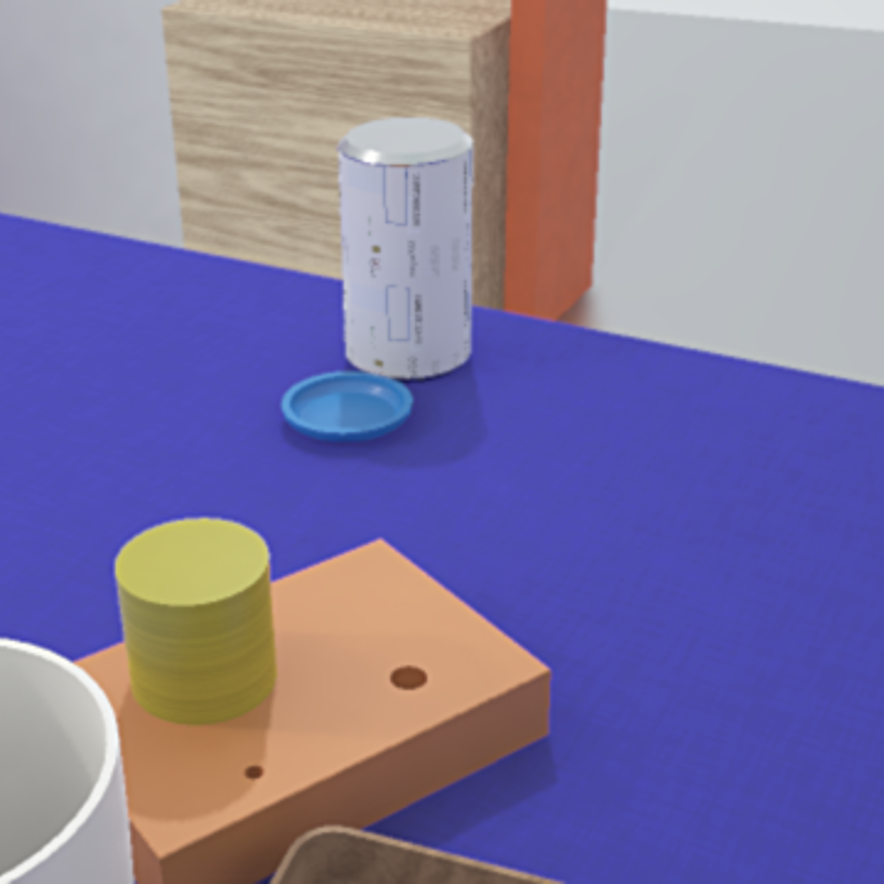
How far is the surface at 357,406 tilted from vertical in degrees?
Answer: 90
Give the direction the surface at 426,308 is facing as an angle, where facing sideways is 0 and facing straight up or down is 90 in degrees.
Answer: 0
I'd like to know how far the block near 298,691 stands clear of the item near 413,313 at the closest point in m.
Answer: 0.186
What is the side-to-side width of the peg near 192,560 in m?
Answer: 0.050
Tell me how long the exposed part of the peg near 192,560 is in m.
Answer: 0.048
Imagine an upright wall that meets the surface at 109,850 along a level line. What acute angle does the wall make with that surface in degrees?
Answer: 1
